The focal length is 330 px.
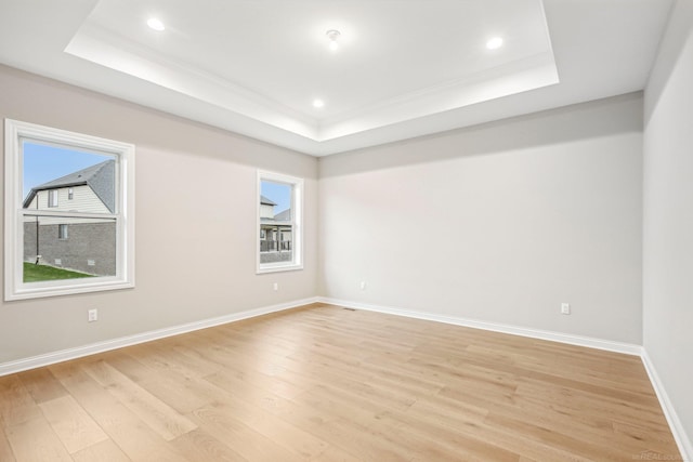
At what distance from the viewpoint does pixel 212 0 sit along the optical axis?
97.0 inches

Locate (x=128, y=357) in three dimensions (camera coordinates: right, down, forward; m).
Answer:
(-2.11, 1.23, 3.18)

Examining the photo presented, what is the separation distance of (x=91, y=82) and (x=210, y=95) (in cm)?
106

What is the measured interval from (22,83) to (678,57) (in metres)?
5.03

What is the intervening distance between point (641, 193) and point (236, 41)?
4178 millimetres

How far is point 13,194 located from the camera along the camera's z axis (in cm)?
287

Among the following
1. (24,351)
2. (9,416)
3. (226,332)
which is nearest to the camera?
(9,416)

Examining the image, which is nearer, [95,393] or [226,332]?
[95,393]

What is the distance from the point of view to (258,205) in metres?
4.96

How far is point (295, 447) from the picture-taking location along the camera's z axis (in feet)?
6.05

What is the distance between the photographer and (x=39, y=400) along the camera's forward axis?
2352 millimetres

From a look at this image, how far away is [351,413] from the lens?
220 cm

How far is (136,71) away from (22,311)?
7.84 ft

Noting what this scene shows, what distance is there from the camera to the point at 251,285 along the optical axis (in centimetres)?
486

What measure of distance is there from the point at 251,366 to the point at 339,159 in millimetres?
3803

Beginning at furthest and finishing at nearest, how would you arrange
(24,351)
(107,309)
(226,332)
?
(226,332) > (107,309) > (24,351)

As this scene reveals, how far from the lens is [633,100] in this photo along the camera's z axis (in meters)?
3.34

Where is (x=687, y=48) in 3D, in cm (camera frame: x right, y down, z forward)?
(193, -104, 186)

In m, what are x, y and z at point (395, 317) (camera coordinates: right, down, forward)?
(0.72, 1.27, 4.83)

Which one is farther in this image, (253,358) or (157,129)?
(157,129)

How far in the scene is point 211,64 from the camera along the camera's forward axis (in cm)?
338

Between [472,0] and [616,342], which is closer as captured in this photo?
[472,0]

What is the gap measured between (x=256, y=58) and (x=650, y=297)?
14.1 ft
